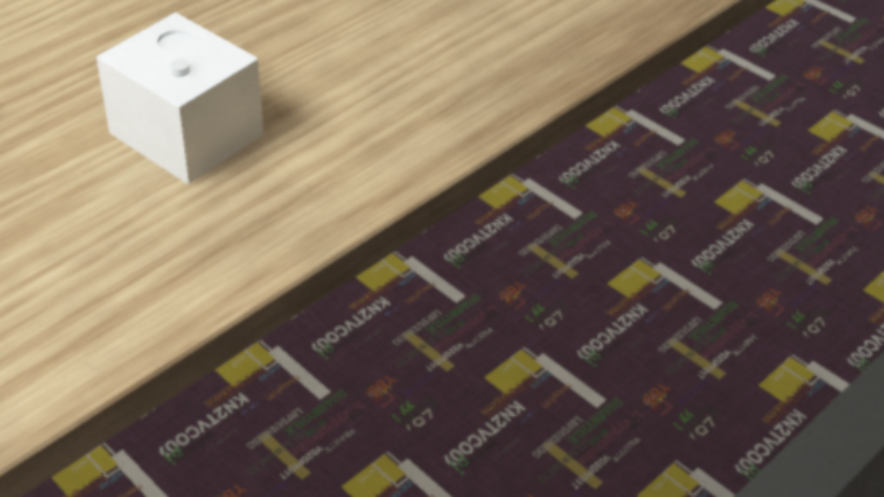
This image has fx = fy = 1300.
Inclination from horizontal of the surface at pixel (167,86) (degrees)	1
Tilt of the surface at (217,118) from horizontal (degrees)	90
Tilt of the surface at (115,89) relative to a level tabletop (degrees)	90
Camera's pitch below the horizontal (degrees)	44
